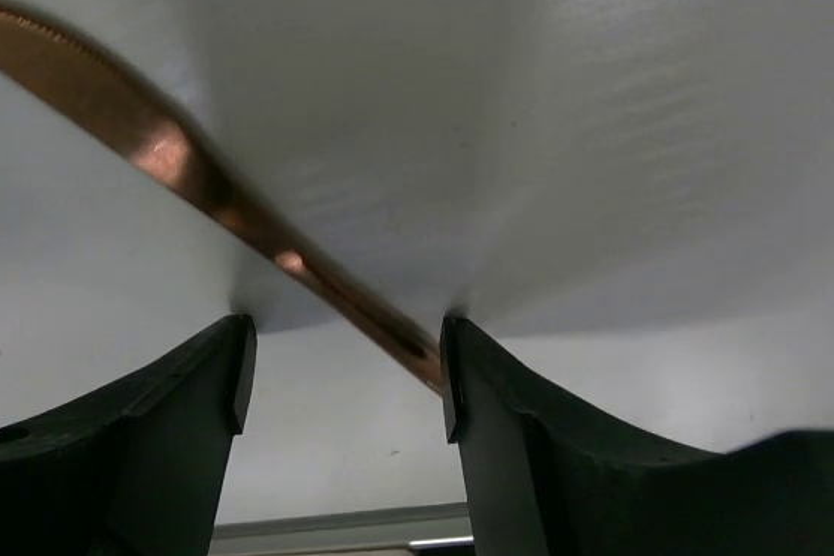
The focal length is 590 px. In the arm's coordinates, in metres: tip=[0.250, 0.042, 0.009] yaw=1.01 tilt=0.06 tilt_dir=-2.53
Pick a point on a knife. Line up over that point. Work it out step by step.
Knife: pixel (47, 57)
Spot straight below the gripper: (345, 327)
Error right in the picture ≈ -0.046 m
Error up in the picture ≈ 0.076 m
Picture right, in the arm's axes = (cos(yaw), sin(yaw)) = (cos(1.01), sin(1.01)) = (0.532, 0.847)
Picture up, in the arm's axes = (-sin(yaw), cos(yaw)) = (-0.847, 0.532)
Move = error right * picture right + error up * picture up = -0.046 * (0.532, 0.847) + 0.076 * (-0.847, 0.532) = (-0.089, 0.001) m
Goal = tip + move = (0.250, 0.042) + (-0.089, 0.001) = (0.161, 0.043) m
Distance to move = sqrt((-0.089)^2 + 0.001^2) = 0.089 m
Lined up already (within 0.02 m)? 0.089 >= 0.02, so no
